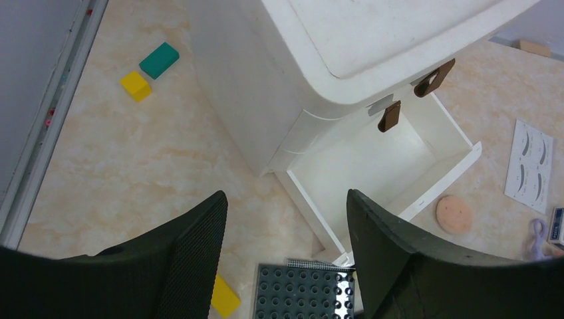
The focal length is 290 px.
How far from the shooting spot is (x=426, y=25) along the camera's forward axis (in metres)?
0.19

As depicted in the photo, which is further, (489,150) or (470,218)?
(489,150)

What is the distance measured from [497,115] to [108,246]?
64.0cm

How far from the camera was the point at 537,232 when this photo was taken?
1.518 ft

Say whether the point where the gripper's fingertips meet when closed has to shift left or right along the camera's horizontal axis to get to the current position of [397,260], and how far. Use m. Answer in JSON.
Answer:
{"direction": "right", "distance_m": 0.032}

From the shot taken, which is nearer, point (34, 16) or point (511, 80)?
point (34, 16)

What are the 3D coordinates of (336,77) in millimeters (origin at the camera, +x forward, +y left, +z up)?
(159, -28, 46)

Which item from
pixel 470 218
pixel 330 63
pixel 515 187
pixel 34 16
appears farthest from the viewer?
pixel 515 187

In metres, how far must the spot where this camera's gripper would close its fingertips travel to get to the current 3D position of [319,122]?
0.06

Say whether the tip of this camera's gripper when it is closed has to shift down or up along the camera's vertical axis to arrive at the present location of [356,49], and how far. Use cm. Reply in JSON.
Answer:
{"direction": "up", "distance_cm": 8.6}

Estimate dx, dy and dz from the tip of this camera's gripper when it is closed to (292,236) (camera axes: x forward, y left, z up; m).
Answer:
(0.231, -0.008, -0.082)

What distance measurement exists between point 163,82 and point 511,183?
0.57 metres

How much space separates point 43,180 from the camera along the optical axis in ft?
1.10

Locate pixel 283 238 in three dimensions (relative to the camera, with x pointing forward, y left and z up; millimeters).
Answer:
(377, 4, -104)

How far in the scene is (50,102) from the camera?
40.5cm

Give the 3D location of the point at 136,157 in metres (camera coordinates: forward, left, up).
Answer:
(0.363, 0.192, 0.002)

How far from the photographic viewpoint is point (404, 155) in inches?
17.29

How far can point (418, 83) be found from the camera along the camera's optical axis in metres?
0.24

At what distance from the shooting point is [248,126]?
0.990 feet

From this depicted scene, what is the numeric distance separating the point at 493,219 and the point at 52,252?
60.8cm

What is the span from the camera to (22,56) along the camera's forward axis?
358 mm

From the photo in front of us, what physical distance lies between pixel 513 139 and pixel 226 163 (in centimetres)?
49.8

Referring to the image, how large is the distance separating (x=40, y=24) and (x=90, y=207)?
258mm

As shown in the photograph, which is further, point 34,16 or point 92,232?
point 34,16

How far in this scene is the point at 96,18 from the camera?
422mm

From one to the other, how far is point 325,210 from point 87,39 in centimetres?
41.3

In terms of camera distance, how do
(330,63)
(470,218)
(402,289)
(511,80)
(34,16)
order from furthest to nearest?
(511,80) > (470,218) > (34,16) > (330,63) > (402,289)
